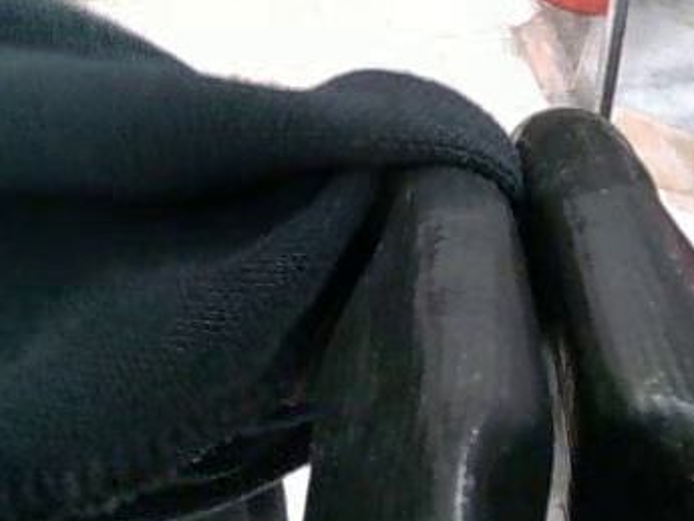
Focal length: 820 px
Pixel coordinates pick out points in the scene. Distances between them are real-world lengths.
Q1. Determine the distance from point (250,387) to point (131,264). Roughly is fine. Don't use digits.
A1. two centimetres

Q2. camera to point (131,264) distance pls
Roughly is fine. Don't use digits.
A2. eight centimetres

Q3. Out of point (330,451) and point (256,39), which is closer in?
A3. point (330,451)

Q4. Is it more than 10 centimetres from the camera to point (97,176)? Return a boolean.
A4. false

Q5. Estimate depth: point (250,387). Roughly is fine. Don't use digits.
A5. eight centimetres

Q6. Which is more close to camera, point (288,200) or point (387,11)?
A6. point (288,200)

